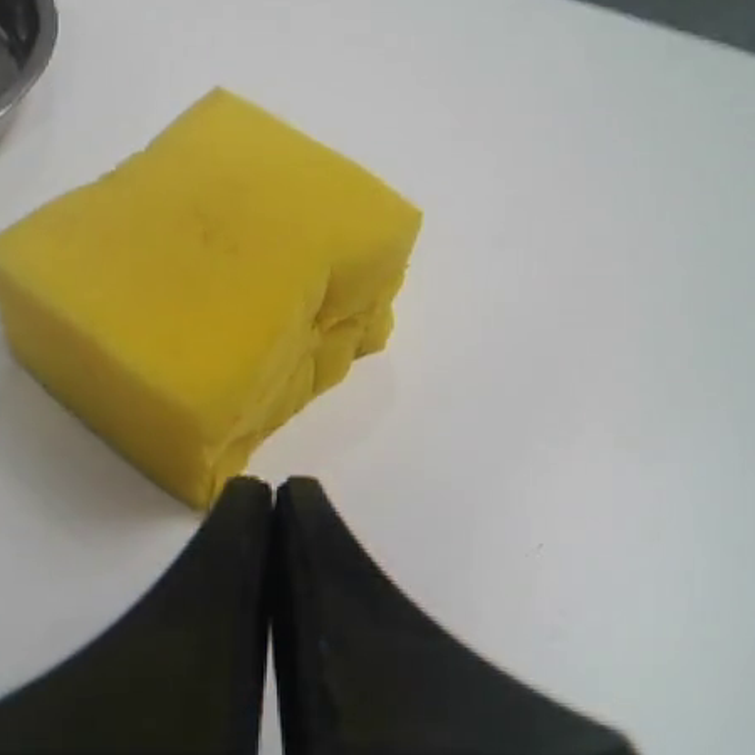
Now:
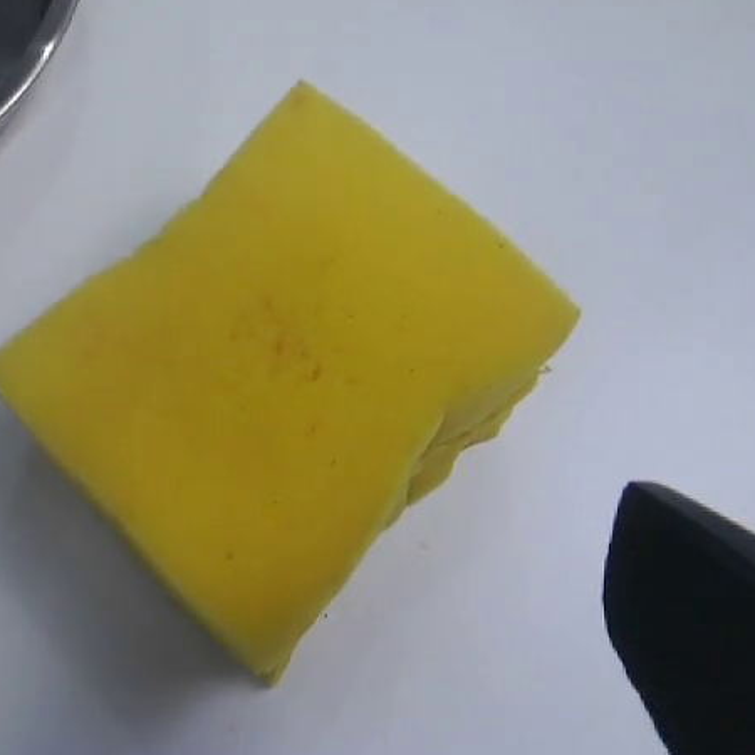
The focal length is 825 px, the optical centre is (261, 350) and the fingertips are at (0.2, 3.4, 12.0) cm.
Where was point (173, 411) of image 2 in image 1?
[129, 270]
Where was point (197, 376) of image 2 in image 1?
[146, 251]
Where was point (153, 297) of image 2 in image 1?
[112, 205]
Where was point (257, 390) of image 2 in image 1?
[191, 258]
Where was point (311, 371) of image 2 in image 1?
[230, 247]
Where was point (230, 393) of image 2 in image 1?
[171, 260]
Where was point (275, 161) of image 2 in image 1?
[200, 129]
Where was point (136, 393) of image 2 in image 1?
[101, 259]
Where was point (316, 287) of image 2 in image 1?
[232, 200]
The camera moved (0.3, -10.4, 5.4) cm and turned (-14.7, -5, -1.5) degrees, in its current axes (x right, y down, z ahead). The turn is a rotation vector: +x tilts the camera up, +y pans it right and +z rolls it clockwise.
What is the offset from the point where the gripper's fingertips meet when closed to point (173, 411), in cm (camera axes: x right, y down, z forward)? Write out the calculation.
In image 1: (129, 270)
Lens distortion: small
With the camera's turn undone = (129, 270) rotated by (14.7, 5, 1.5) degrees = (202, 45)
Disparity in y = 45 - 411 = -366 px
Pixels from centre = 45 - 350 = -305 px
Depth = (focal length * move down - pixels from centre * move ahead) / disparity = (825 * (-10.4) - (-305) * 5.4) / (-366) = (-8580 - (-1647)) / (-366) = -6933 / (-366) = 18.9 cm
Right of the camera = (x - centre x) * depth / focal length = (173 - 261) * 18.9 / 825 = -2.0 cm
Down from the camera = (y - centre y) * depth / focal length = (411 - 350) * 18.9 / 825 = 1.4 cm
Offset = (right, down, depth) - fingertips = (-2.0, 1.4, 18.9) - (0.2, 3.4, 12.0) = (-2.2, -2.0, 6.9) cm
Would the fingertips close on that exact spot? no
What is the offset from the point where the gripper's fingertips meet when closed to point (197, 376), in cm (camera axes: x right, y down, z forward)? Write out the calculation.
In image 1: (146, 251)
Lens distortion: small
With the camera's turn undone = (146, 251) rotated by (14.7, 5, 1.5) degrees = (219, 24)
Disparity in y = 24 - 376 = -352 px
Pixels from centre = 24 - 350 = -326 px
Depth = (focal length * move down - pixels from centre * move ahead) / disparity = (825 * (-10.4) - (-326) * 5.4) / (-352) = (-8580 - (-1760.4)) / (-352) = -6819.6 / (-352) = 19.4 cm
Right of the camera = (x - centre x) * depth / focal length = (197 - 261) * 19.4 / 825 = -1.5 cm
Down from the camera = (y - centre y) * depth / focal length = (376 - 350) * 19.4 / 825 = 0.6 cm
Offset = (right, down, depth) - fingertips = (-1.5, 0.6, 19.4) - (0.2, 3.4, 12.0) = (-1.7, -2.8, 7.4) cm
Would the fingertips close on that exact spot? no
